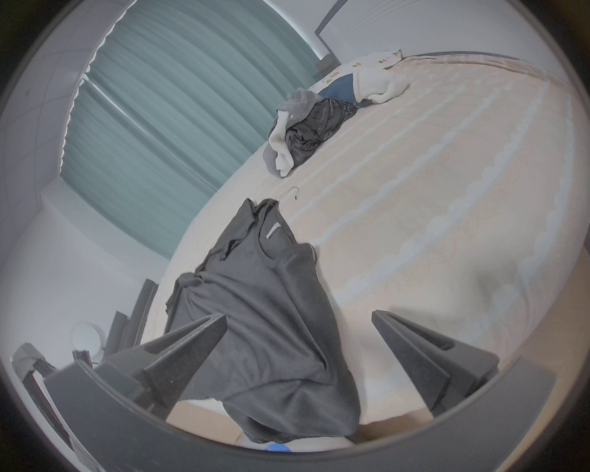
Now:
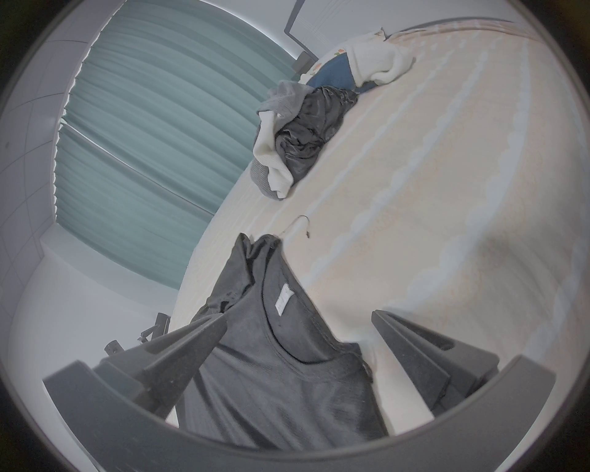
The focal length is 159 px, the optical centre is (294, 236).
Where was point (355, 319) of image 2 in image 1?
[312, 235]
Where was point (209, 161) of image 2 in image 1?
[221, 140]
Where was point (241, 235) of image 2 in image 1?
[247, 199]
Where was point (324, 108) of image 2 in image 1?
[328, 115]
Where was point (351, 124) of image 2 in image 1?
[344, 130]
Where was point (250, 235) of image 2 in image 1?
[254, 200]
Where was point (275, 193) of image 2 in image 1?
[278, 171]
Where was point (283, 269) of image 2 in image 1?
[276, 217]
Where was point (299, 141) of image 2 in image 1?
[303, 137]
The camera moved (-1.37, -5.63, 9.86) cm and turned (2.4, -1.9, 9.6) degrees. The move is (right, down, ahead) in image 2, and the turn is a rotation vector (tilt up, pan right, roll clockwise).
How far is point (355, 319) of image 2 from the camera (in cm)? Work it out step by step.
Match in image 1: (312, 235)
Lens distortion: too large to triangulate
Depth by eye ~ 10.3 cm
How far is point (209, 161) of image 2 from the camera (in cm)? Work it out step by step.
Match in image 1: (221, 140)
Lens distortion: too large to triangulate
Depth by eye ~ 132.5 cm
